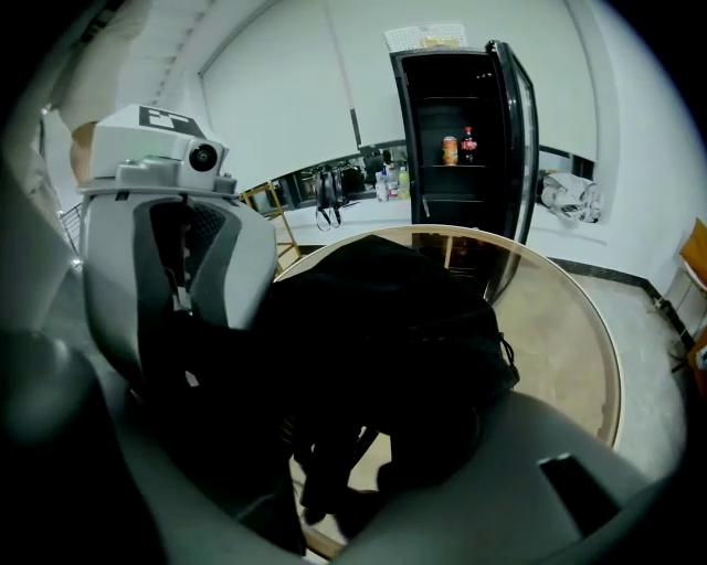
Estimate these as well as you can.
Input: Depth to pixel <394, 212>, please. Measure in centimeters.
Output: 109.5 centimeters
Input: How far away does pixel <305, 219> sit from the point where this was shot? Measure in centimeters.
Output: 143.6 centimeters
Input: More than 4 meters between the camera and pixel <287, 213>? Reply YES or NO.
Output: NO
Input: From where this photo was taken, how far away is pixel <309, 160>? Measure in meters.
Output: 1.227 meters
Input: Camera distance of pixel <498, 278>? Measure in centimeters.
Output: 55.1 centimeters
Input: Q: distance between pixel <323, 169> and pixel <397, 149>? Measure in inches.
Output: 23.3 inches
